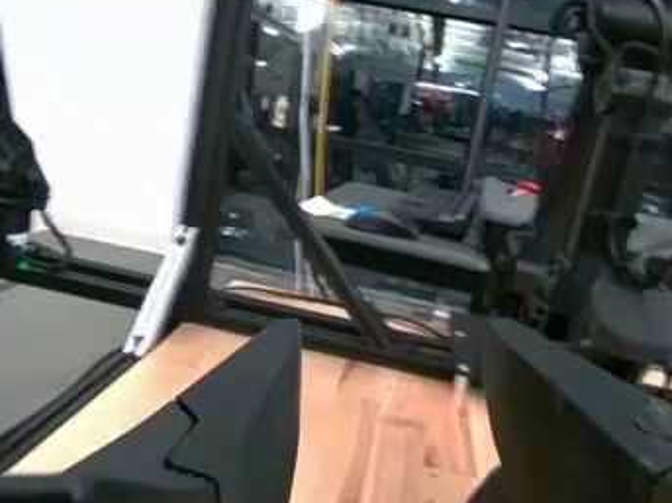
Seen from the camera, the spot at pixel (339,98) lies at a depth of 137 in.
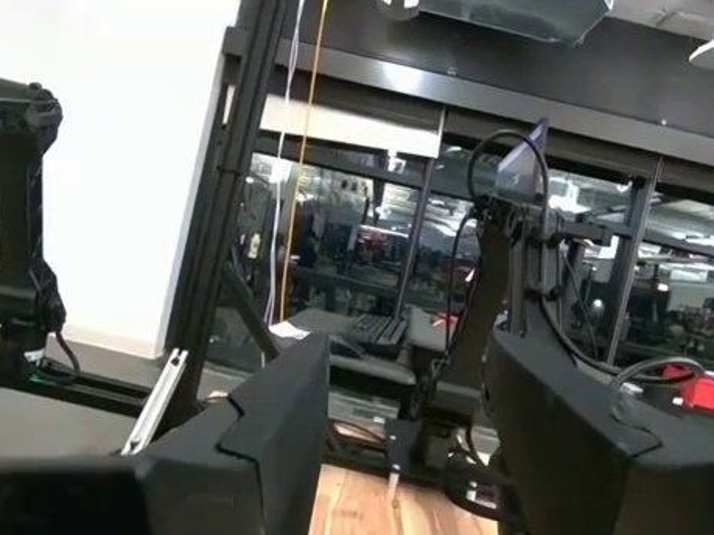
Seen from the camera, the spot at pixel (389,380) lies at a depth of 40 in.
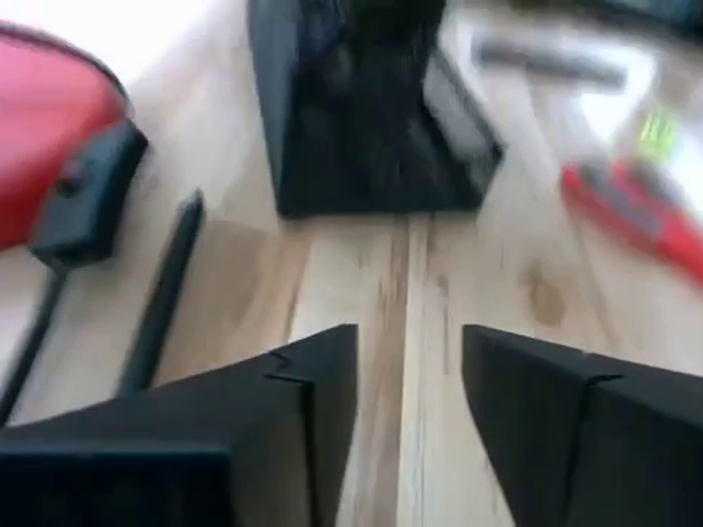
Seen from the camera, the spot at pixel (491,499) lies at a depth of 6 in.
